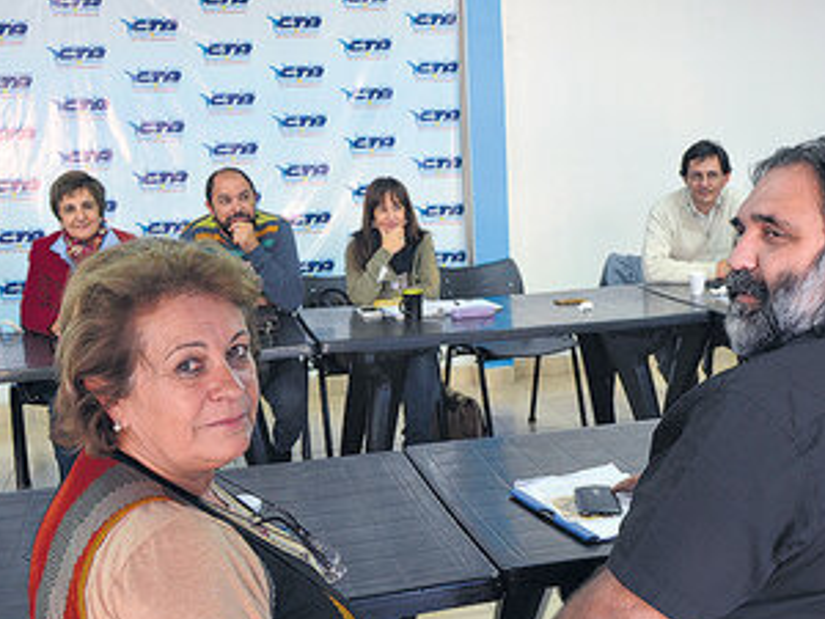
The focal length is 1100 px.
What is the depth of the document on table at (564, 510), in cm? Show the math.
Edge pixels: (512, 497), (626, 475)
Physical size parallel to the image plane ≈ 21.0 cm
Apparent size = √((626 - 512)² + (497 - 475)²) = 116 px
Depth = focal length × physical size / apparent size = 1100 × 21.0 / 116 = 199.1 cm
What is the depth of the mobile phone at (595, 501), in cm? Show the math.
Edge pixels: (574, 500), (621, 500)
Physical size parallel to the image plane ≈ 8.3 cm
Apparent size = 621 - 574 = 47 px
Depth = focal length × physical size / apparent size = 1100 × 8.3 / 47 = 194.3 cm
